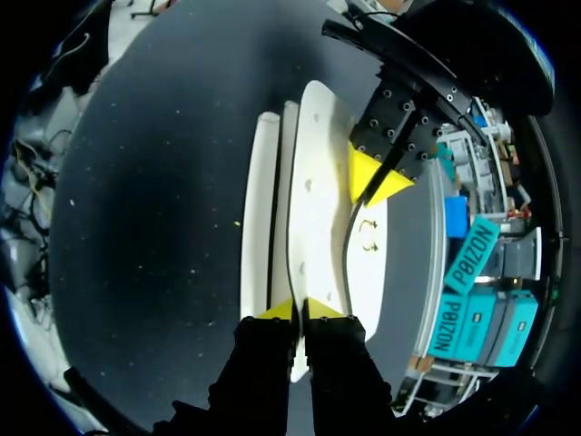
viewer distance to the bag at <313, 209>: 4 inches
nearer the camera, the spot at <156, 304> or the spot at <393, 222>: the spot at <156, 304>
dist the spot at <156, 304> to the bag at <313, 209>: 5 inches
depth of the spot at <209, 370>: 4 inches
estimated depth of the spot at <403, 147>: 4 inches
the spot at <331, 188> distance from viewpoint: 5 inches
